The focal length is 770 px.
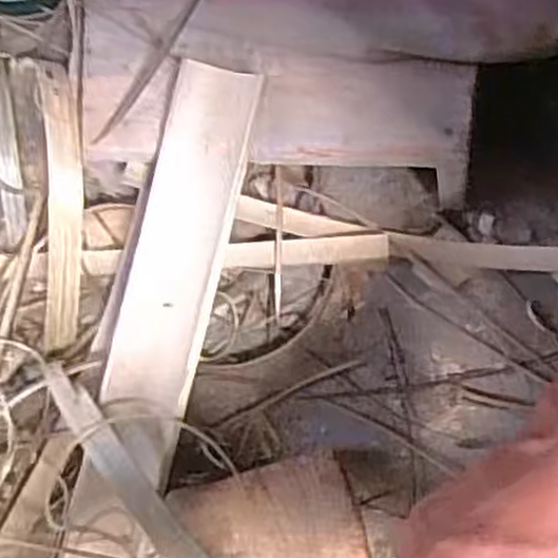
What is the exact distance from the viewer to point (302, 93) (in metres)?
0.52

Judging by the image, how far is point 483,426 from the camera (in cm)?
51.5

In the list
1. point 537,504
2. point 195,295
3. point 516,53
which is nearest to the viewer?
point 537,504

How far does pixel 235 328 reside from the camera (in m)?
0.57

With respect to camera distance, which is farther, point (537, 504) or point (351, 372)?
point (351, 372)

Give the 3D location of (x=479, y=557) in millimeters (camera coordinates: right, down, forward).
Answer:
(76, 107, 287)

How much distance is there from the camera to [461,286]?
54.7 centimetres

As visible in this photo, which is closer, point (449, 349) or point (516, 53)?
point (516, 53)

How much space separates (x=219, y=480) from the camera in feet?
1.66

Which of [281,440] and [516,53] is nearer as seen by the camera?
[516,53]

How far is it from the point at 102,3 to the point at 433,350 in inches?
13.12

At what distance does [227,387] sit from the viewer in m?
0.56

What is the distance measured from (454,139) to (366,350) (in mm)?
162

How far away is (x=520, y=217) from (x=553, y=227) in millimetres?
25

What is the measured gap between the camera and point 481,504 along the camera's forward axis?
0.993 feet

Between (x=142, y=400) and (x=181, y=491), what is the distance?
0.07m

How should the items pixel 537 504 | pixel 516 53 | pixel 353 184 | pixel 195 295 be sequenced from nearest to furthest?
pixel 537 504
pixel 516 53
pixel 195 295
pixel 353 184

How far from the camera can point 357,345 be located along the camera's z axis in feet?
1.82

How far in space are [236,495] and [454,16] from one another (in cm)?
33.0

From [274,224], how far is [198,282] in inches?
2.90

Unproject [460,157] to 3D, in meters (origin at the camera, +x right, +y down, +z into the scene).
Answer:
(0.120, -0.080, 0.497)

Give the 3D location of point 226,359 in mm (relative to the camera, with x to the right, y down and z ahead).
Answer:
(-35, 57, 570)

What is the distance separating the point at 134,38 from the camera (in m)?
0.55
